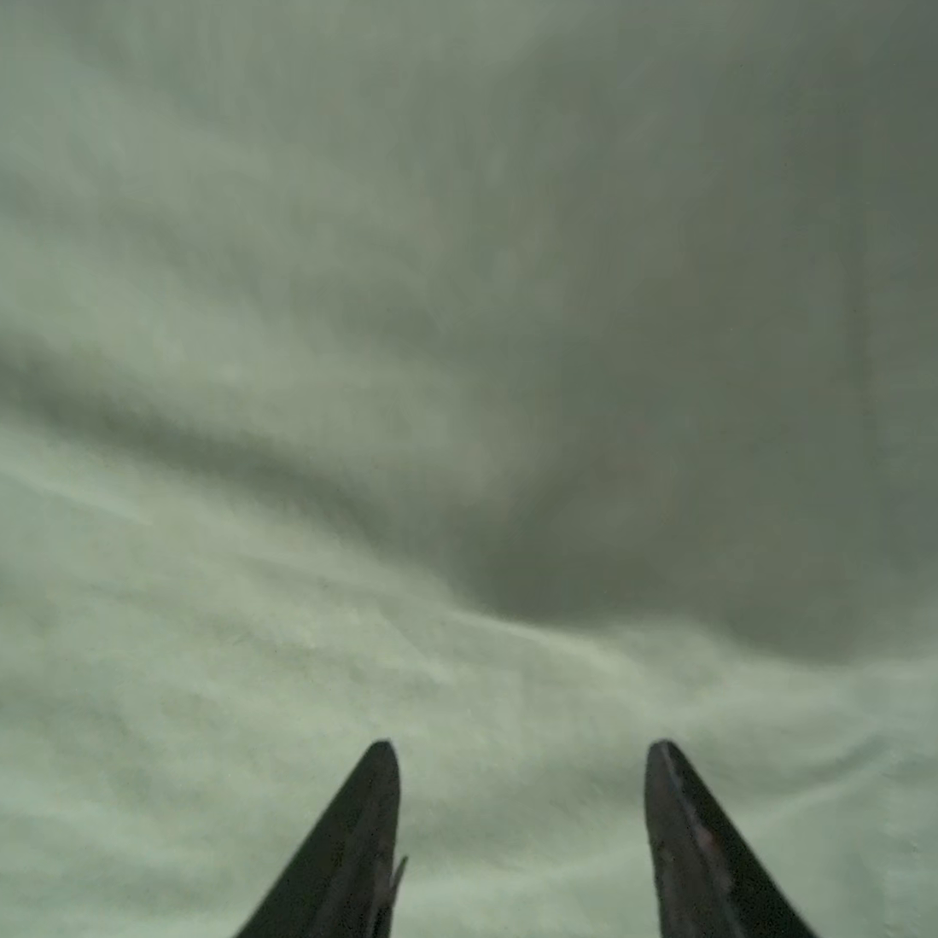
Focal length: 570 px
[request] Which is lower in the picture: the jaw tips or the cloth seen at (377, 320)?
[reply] The jaw tips are lower in the picture.
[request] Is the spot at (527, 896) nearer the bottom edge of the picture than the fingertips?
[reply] Yes.
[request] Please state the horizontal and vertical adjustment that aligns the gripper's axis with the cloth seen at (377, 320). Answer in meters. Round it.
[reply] Move the gripper 0.03 m to the left and 0.06 m up.
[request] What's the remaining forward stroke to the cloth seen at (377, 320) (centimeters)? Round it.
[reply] Still 4 cm.
